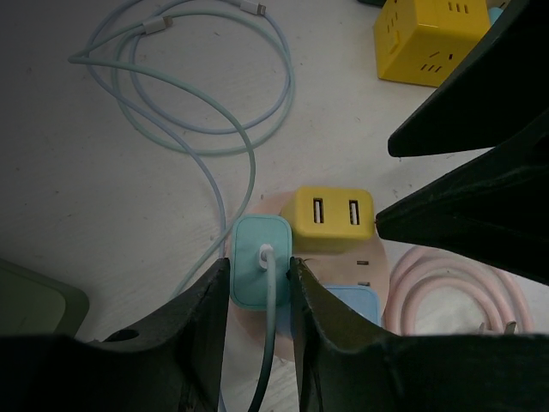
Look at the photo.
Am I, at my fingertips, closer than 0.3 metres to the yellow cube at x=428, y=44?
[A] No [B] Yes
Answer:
B
